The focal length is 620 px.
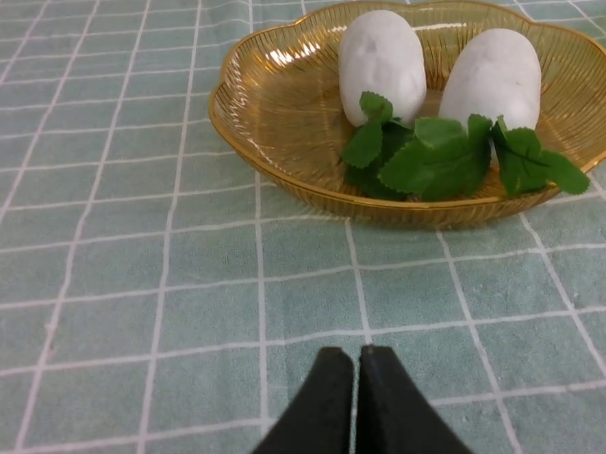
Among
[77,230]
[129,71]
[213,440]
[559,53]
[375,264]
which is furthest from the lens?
[129,71]

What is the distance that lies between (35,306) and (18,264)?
1.38 inches

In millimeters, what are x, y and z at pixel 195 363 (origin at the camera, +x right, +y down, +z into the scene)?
(-47, 60, 272)

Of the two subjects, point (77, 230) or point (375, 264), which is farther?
point (77, 230)

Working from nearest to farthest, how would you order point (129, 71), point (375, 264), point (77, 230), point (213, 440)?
point (213, 440)
point (375, 264)
point (77, 230)
point (129, 71)

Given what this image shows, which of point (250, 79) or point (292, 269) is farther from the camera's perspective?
point (250, 79)

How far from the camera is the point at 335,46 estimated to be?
0.447 meters

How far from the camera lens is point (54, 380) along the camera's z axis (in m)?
0.271

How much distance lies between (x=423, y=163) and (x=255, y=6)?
340mm

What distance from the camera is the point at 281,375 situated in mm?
263

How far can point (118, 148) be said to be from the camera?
408 millimetres

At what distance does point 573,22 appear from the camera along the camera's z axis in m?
0.511

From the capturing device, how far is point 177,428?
0.813ft

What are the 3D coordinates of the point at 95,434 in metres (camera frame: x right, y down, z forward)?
(-0.082, 0.082, 0.250)

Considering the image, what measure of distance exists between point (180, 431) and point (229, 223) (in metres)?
0.125

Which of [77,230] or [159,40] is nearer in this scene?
[77,230]

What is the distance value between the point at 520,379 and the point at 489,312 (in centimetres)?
3.8

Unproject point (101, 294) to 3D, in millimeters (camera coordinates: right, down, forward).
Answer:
(-98, 33, 308)

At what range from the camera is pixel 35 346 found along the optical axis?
28.6 cm

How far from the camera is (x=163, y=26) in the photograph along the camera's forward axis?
1.809ft

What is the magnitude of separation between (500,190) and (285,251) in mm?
120

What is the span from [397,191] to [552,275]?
0.282 ft

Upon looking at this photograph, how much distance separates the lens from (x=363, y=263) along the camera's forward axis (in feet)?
1.017
